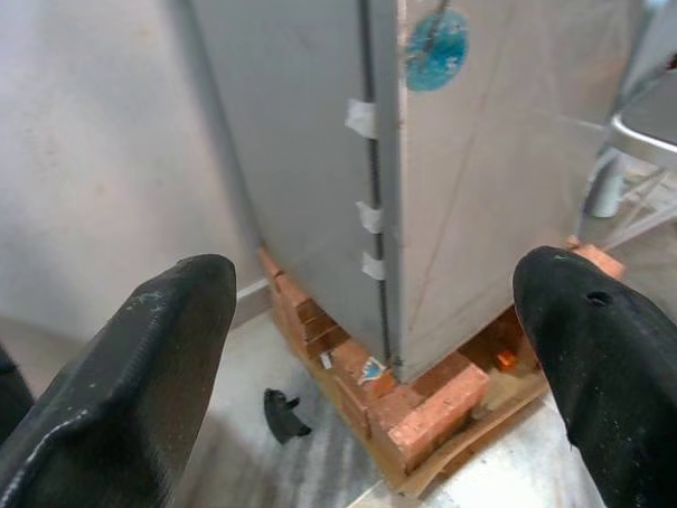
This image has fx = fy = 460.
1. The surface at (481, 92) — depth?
The surface at (481, 92) sits about 450 mm away.
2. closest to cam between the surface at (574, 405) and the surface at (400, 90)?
Pretty sure it's the surface at (574, 405).
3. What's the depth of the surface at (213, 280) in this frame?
That's 89 mm.
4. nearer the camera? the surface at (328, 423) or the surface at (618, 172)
The surface at (328, 423), I think.
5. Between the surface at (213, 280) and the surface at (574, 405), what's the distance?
Somewhere around 69 mm.
